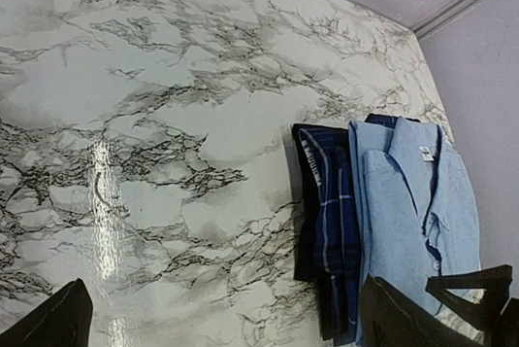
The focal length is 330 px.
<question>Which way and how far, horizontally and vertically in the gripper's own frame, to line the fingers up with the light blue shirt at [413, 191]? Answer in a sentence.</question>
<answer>It's 7.7 inches right and 3.6 inches down in the gripper's frame.</answer>
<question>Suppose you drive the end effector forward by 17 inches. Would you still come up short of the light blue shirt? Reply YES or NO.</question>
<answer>NO</answer>
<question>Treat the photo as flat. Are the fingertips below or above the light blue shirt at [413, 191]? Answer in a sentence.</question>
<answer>The fingertips appear below the light blue shirt at [413, 191] in the photo.</answer>
